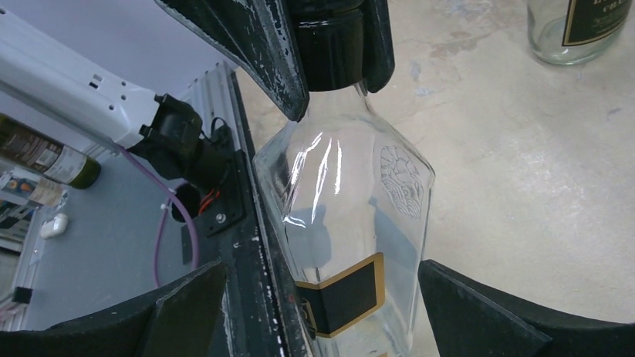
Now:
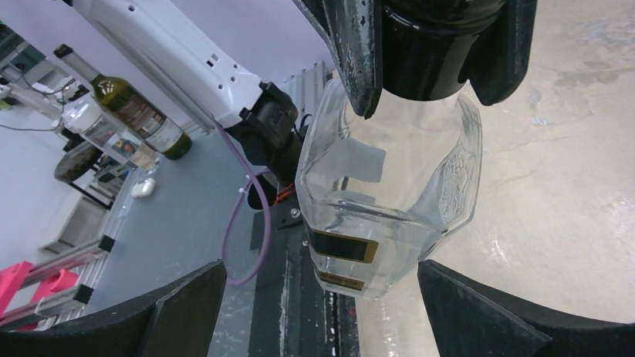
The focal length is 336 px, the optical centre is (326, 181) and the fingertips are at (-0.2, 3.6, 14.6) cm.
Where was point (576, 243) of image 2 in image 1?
[462, 193]
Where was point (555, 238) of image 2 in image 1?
[446, 193]
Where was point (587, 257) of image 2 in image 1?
[471, 203]
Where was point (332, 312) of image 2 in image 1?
[272, 304]
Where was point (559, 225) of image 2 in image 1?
[448, 181]
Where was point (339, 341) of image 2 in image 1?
[283, 329]
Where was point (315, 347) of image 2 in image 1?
[262, 340]
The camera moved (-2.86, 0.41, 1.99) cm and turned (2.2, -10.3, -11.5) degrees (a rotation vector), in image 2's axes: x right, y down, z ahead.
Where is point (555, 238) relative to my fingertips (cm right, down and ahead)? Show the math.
Same point in image 1: (446, 193)
Lens distortion: too large to triangulate
Depth ≈ 30.0 cm
Right of the camera ≈ 20.7 cm
Down from the camera ≈ 5.2 cm
Offset = (right, down, depth) - fingertips = (20.7, 5.2, 30.0) - (-0.2, 3.6, 14.6) = (20.9, 1.6, 15.4) cm
Would the fingertips close on that exact spot? no
